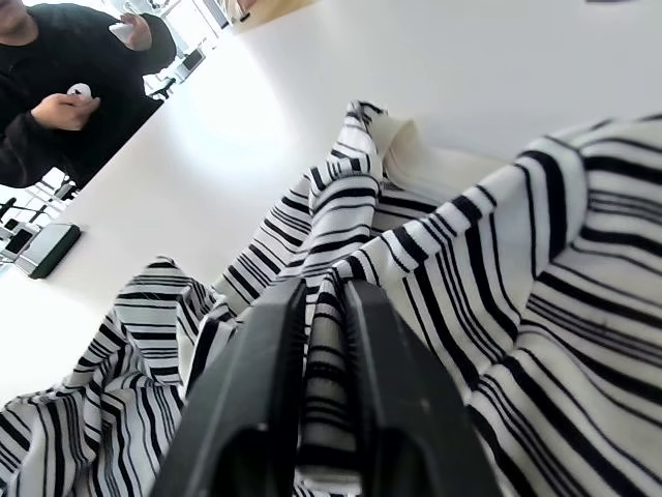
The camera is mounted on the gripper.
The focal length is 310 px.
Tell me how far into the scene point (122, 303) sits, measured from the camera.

~0.166 m.

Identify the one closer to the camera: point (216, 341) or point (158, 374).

Point (216, 341).

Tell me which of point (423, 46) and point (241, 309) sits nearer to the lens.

Point (241, 309).

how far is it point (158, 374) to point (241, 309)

~0.051 m.

